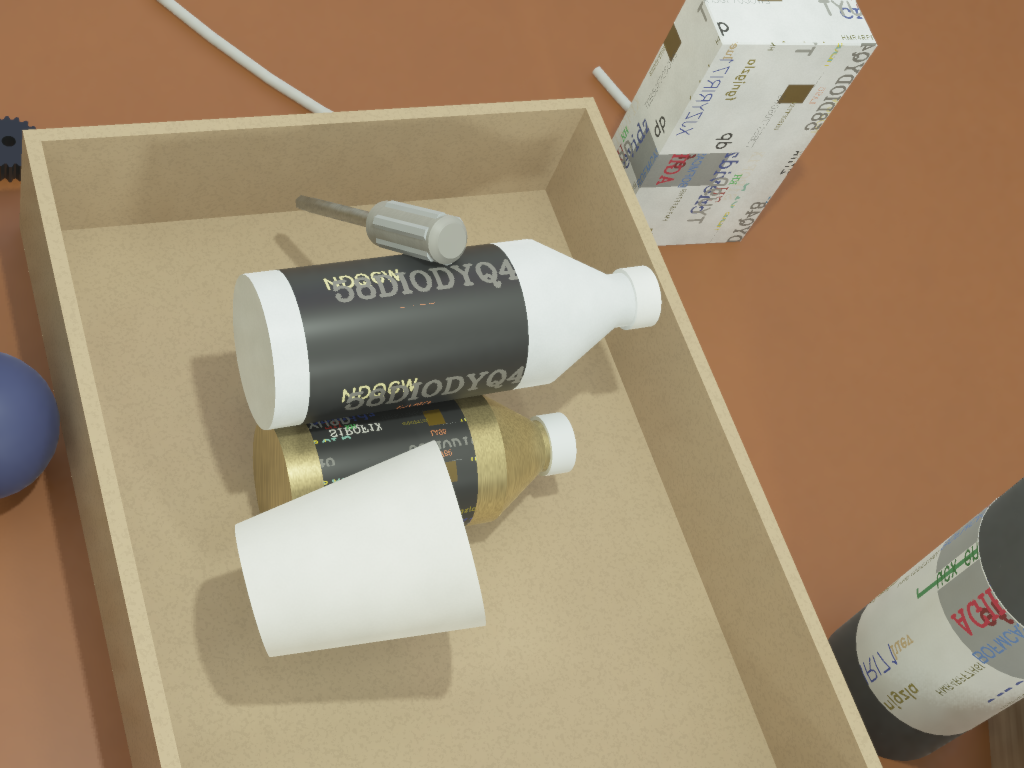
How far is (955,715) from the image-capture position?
691mm

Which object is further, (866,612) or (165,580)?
(866,612)

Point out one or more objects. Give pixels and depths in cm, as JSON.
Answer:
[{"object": "cup", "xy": [363, 560], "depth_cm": 60.2}, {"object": "bottle", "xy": [423, 328], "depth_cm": 65.2}]

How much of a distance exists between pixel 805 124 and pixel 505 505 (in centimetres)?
27.2

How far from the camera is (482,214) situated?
84.6 cm

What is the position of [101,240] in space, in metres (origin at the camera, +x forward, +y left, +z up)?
(0.764, 0.209, 0.073)

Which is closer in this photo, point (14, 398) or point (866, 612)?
point (14, 398)

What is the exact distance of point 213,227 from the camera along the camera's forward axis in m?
0.788

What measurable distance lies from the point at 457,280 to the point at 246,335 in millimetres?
97

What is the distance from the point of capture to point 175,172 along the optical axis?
74.8 cm

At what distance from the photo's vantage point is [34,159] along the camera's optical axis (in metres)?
0.690

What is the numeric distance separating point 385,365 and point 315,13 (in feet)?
1.086

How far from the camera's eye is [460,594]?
607mm

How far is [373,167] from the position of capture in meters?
0.797

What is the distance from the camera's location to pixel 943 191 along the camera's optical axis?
3.194ft

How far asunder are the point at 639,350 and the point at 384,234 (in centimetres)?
17.4

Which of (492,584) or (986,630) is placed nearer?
(986,630)

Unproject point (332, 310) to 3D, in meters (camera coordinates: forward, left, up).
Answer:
(0.639, 0.077, 0.031)
